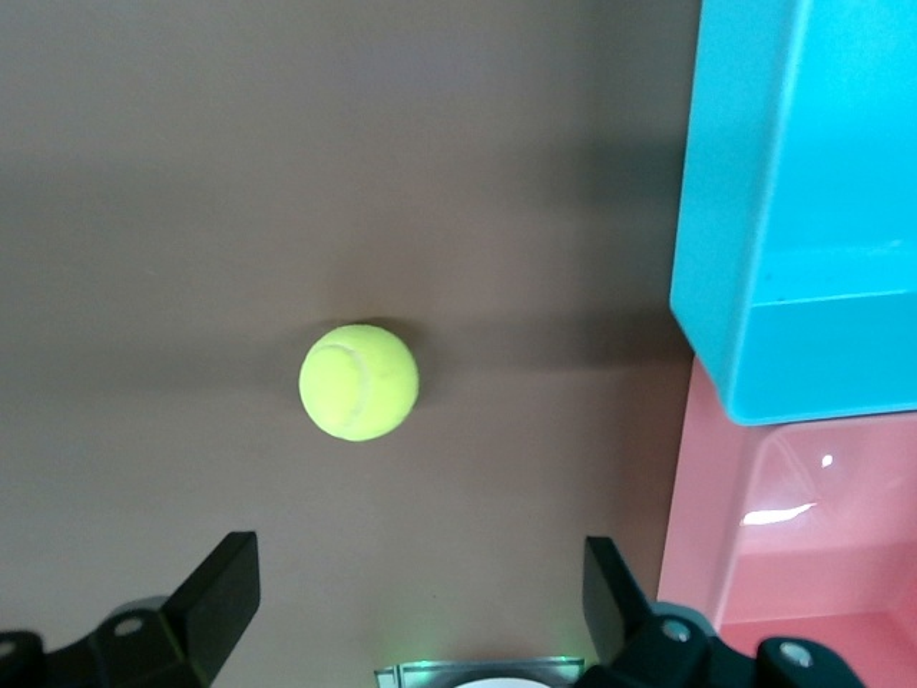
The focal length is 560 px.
The Euclidean distance from the gripper fingertips to the pink bin seen at (801, 545) is 43.0 cm.
Laterally, the ball seen at (360, 381) lies away from the gripper tips by 4.3 cm left.
The lateral and vertical move bringing the gripper in line with the blue bin seen at (788, 215) is 20.7 cm right and 11.8 cm up.
The ball seen at (360, 381) lies ahead of the gripper tips, along the gripper axis, by 14.3 cm.
The fingertips would come level with the blue bin seen at (788, 215) after a forward move of 17.6 cm.
